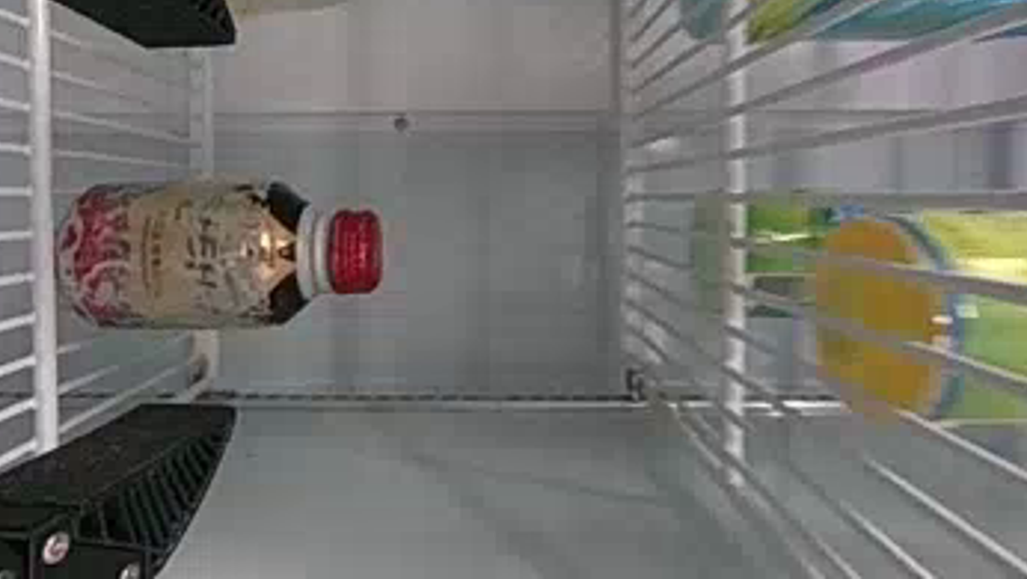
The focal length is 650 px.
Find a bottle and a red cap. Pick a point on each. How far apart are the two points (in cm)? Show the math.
Bottle: pixel (185, 256), depth ≈ 25.9 cm
Red cap: pixel (357, 227), depth ≈ 27.6 cm
Difference in the image plane ≈ 6.8 cm
Depth difference = 27.6 − 25.9 = 1.7 cm
Straight-line distance = √(difference in the image plane² + depth difference²) = √(6.8² + 1.7²) = 7.0 cm
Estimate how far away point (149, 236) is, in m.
0.260
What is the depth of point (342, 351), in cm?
44.0
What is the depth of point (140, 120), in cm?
39.4
